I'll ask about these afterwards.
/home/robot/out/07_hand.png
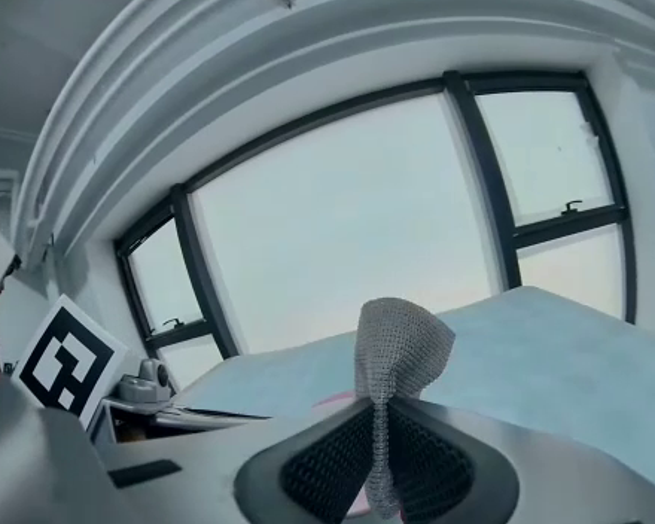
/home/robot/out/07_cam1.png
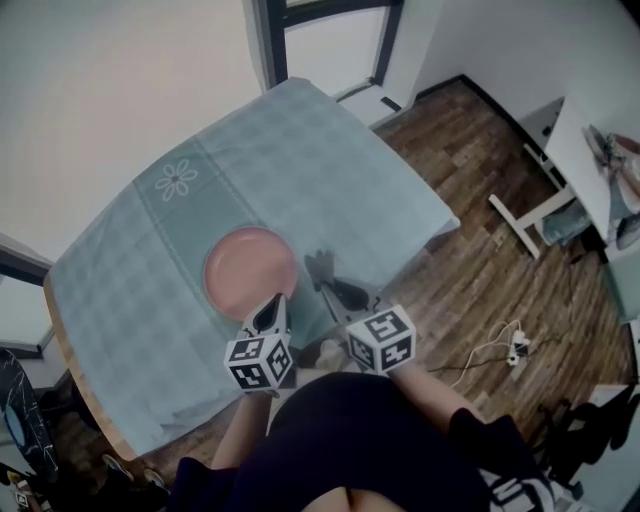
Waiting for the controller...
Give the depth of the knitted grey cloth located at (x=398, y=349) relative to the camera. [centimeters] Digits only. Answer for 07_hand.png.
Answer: 9.9
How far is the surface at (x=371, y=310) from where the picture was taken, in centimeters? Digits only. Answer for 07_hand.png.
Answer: 11.5
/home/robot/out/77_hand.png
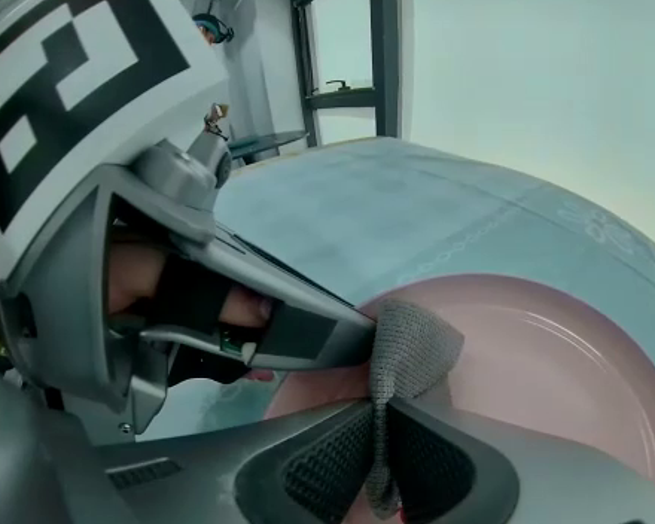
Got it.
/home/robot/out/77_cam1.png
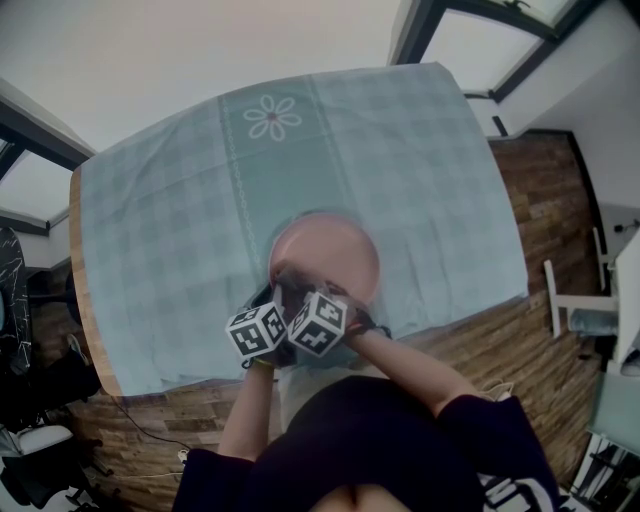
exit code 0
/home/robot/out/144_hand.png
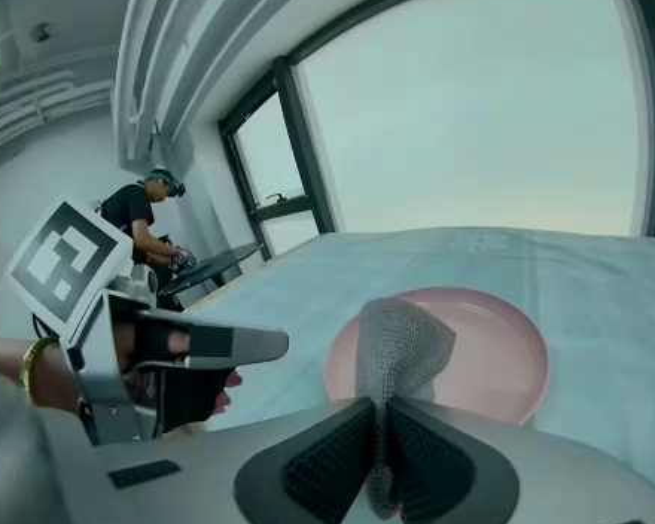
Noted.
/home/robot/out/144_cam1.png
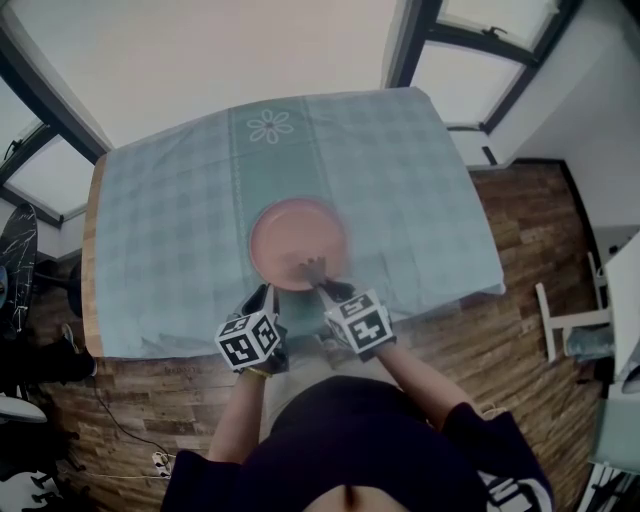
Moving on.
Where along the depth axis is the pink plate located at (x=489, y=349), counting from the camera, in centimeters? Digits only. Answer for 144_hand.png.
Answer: 20.3
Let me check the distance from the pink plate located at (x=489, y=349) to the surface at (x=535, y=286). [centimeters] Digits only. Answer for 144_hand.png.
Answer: 17.8
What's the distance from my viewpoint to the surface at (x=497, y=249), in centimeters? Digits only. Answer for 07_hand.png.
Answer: 84.9
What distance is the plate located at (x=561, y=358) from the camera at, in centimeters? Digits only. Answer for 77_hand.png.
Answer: 9.1
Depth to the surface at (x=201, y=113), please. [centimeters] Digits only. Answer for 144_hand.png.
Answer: 152.6
